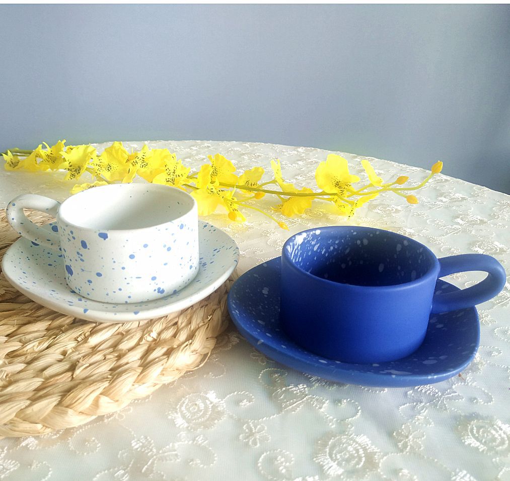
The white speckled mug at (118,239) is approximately 7 centimetres in width.
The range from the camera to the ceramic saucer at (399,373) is 43 centimetres.
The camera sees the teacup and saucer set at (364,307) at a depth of 43 centimetres.
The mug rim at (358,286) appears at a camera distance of 43 centimetres.
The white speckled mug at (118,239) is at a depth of 45 centimetres.
